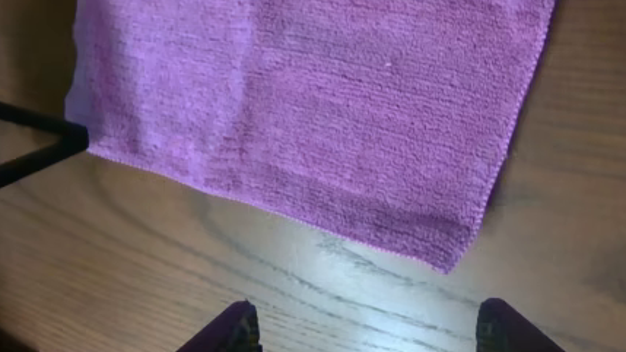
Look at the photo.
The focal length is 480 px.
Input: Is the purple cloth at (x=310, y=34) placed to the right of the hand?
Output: no
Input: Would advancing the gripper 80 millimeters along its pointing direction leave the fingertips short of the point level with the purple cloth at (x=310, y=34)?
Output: yes
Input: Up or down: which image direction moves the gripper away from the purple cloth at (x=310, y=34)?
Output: down
